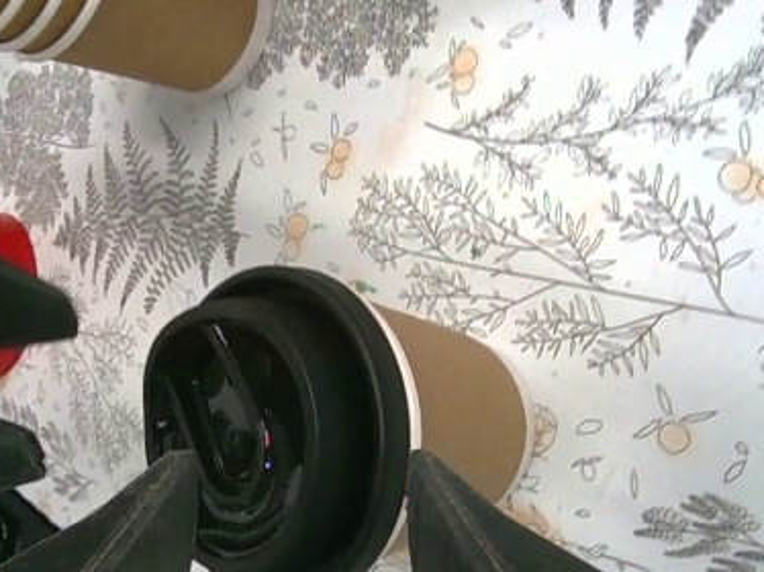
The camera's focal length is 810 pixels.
By how much should the gripper move forward to bring its tips level with the cup at pixel column 176, row 7? (in cm) Just the number. Answer: 23.2
Compute the distance between the fingertips and the black lid. (in cm) Just the number. Answer: 4.4
What's the sideways correction so the jaws line up with the cup at pixel column 176, row 7? (in cm) Just the number. Count right as positive. Answer: -5.2
